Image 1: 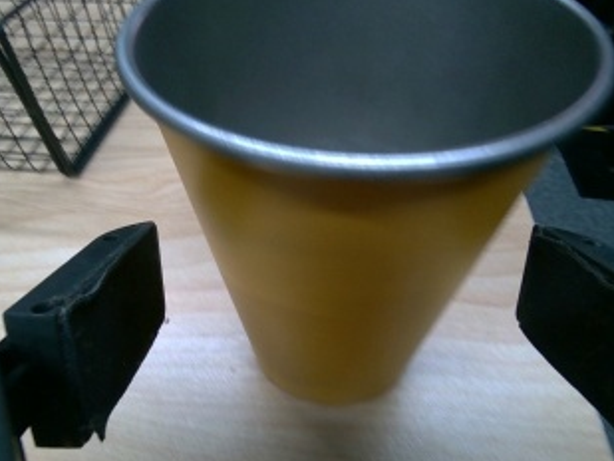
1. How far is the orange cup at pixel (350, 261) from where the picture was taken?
2.7 inches from the camera.
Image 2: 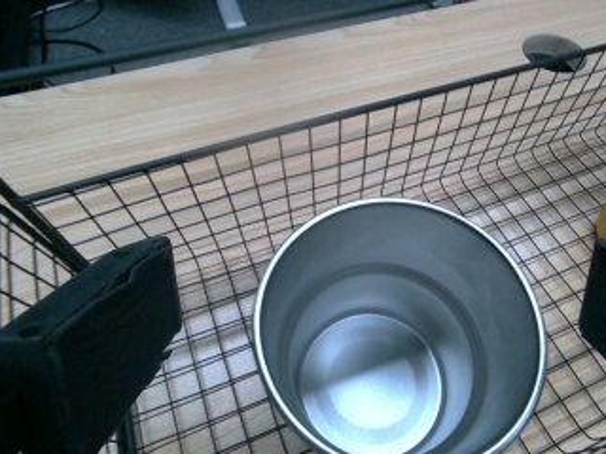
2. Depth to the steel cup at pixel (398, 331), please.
It's 7.5 inches away.
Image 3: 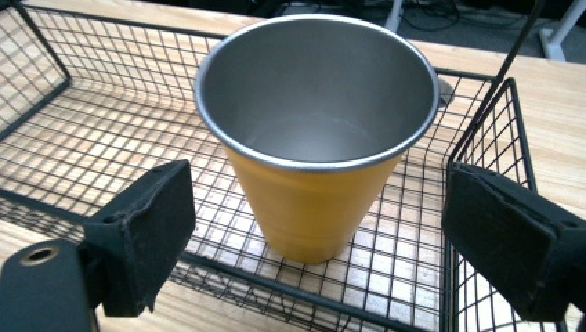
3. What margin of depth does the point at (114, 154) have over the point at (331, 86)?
Roughly 3.5 inches farther from the camera.
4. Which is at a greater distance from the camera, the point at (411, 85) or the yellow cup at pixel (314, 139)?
That's the yellow cup at pixel (314, 139).
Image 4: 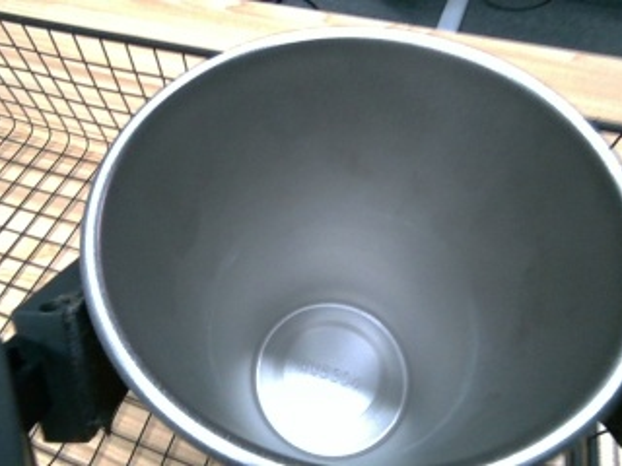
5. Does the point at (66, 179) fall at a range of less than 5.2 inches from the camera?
no
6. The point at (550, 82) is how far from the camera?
The point at (550, 82) sits about 10.2 inches away.
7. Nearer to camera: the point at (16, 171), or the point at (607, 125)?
Closer: the point at (607, 125)
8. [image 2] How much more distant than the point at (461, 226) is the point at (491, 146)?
4.9 inches more distance.
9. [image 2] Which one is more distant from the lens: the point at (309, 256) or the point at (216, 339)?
Farther: the point at (216, 339)
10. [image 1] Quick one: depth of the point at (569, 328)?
I'd estimate 3.0 inches.
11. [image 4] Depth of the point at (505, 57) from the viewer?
Around 10.8 inches.
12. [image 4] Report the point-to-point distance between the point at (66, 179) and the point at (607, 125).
That's roughly 9.5 inches.
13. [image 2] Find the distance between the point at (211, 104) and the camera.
That's 11.1 inches.
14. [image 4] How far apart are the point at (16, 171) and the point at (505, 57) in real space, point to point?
That's roughly 11.9 inches.
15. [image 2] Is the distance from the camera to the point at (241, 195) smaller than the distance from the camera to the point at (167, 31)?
yes
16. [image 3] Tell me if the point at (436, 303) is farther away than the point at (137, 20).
no
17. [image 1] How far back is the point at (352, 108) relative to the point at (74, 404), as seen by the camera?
Close to 2.3 inches.
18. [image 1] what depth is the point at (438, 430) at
5.4 inches, roughly.
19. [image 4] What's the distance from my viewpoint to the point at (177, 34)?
I'd estimate 11.8 inches.
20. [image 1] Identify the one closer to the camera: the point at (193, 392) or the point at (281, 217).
Going with the point at (281, 217).
